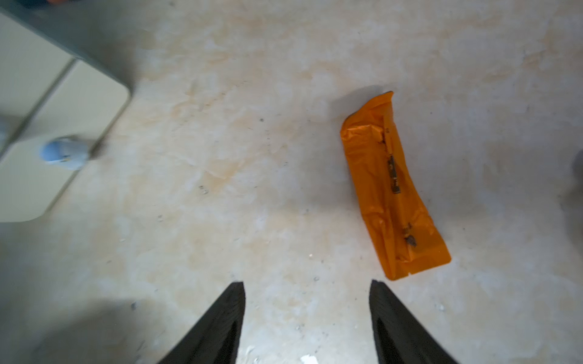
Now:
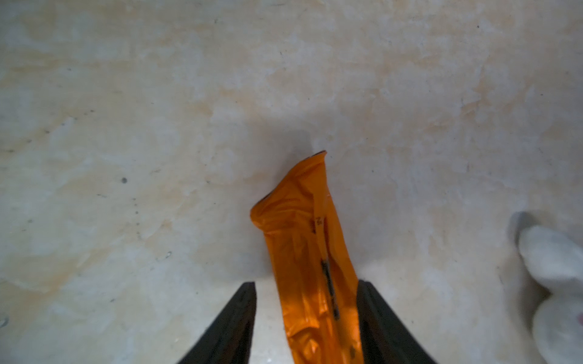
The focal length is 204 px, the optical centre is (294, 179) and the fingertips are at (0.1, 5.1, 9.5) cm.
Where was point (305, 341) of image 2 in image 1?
[374, 217]
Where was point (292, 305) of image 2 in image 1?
[365, 198]
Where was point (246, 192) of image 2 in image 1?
[333, 128]
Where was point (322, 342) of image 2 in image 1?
[386, 220]
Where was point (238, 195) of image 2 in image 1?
[328, 129]
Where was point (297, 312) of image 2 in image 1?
[368, 202]
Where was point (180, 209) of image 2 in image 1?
[292, 137]
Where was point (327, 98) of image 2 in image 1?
[394, 61]
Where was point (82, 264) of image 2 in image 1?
[240, 166]
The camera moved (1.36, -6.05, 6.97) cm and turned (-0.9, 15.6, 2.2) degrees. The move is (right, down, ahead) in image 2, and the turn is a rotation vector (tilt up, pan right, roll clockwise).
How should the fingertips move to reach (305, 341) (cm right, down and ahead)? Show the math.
In image 1: (374, 217)
Lens distortion: small
Corrected for the turn = (374, 217) rotated by (0.9, -15.6, -2.2) degrees = (316, 209)
Parallax in y = 209 - 341 = -132 px
Pixels from centre = 209 - 179 = 30 px
Depth = (focal length * move down - pixels from centre * move ahead) / parallax = (204 * (-6.05) - 30 * 6.97) / (-132) = (-1234.2 - 209.1) / (-132) = -1443.3 / (-132) = 10.9 cm
Right of the camera ~ 0.6 cm
Down from the camera ~ 8.1 cm
From the fingertips = (right, down, depth) - fingertips = (0.6, 8.1, 10.9) - (0.1, 5.1, 9.5) = (0.5, 3.0, 1.4) cm
Between the fingers? no
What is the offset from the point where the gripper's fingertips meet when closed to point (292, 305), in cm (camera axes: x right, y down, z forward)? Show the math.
In image 1: (365, 198)
Lens distortion: small
Corrected for the turn = (365, 198) rotated by (0.9, -15.6, -2.2) degrees = (307, 192)
Parallax in y = 192 - 305 = -113 px
Pixels from centre = 192 - 179 = 13 px
Depth = (focal length * move down - pixels from centre * move ahead) / parallax = (204 * (-6.05) - 13 * 6.97) / (-113) = (-1234.2 - 90.61) / (-113) = -1324.81 / (-113) = 11.7 cm
Right of the camera ~ -0.1 cm
Down from the camera ~ 6.8 cm
From the fingertips = (right, down, depth) - fingertips = (-0.1, 6.8, 11.7) - (0.1, 5.1, 9.5) = (-0.2, 1.7, 2.2) cm
Between the fingers? no
